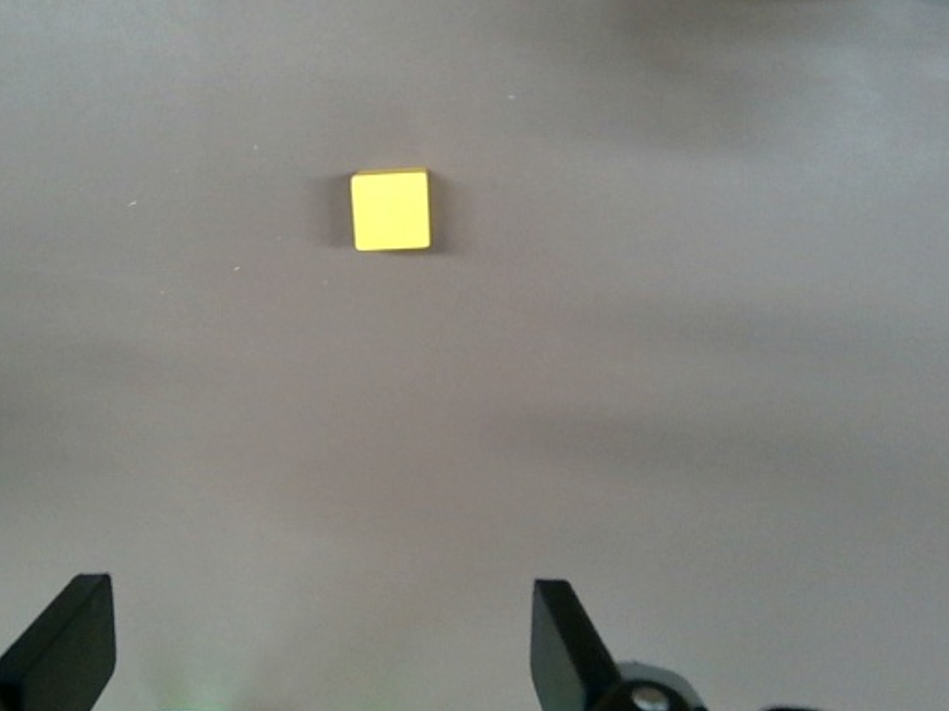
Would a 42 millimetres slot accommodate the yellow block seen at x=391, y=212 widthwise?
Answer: No.
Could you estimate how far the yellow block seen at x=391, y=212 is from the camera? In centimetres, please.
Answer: 46.7
